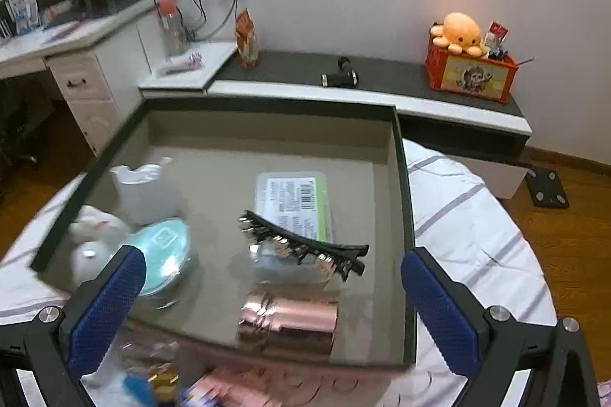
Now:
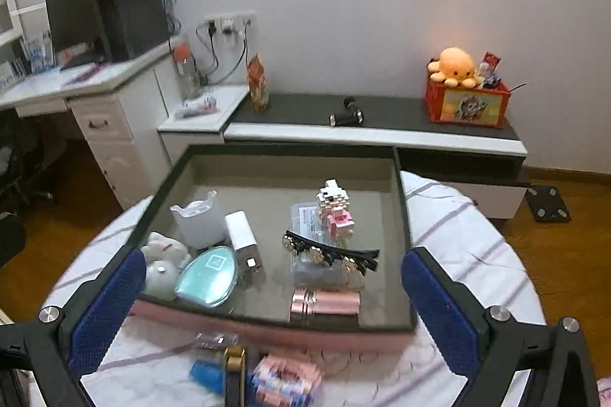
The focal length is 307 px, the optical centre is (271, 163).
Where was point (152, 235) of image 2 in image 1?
[85, 210]
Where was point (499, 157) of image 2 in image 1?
[503, 133]
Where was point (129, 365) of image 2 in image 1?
hidden
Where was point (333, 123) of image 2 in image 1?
[325, 84]
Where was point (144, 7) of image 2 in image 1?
out of view
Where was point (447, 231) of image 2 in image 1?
[456, 220]
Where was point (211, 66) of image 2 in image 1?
[198, 21]
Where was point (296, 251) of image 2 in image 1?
[257, 238]
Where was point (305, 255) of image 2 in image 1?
[267, 246]
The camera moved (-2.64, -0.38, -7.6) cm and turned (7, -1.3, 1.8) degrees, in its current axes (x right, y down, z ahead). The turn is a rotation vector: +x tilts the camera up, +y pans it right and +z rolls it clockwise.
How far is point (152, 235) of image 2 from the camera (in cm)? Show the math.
Same point in image 1: (85, 210)
Lens distortion: too large to triangulate
Estimated depth ≈ 29.5 cm
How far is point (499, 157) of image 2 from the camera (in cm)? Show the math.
Same point in image 1: (503, 133)
Lens distortion: too large to triangulate
Estimated depth ≈ 87.1 cm
